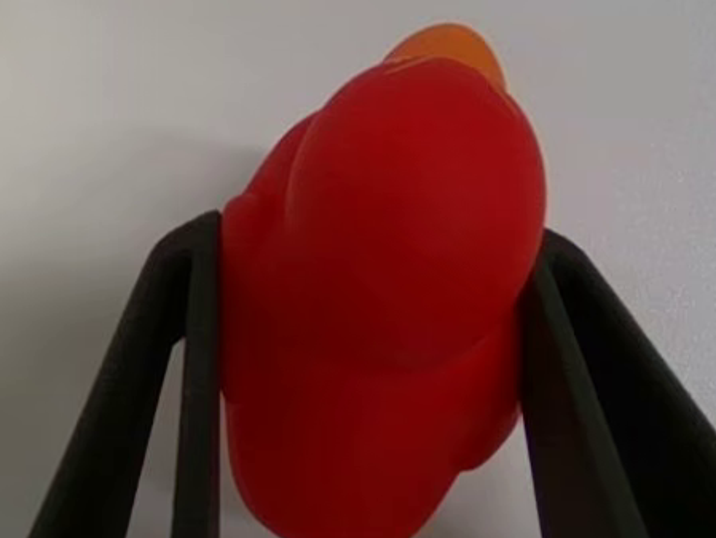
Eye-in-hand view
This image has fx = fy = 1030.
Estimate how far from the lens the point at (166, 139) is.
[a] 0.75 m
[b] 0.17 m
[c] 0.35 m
b
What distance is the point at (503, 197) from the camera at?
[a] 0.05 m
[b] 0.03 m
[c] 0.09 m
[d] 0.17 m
c
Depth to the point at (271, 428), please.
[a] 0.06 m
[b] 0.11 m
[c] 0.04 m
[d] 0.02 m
b
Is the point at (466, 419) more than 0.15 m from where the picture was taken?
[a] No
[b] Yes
a
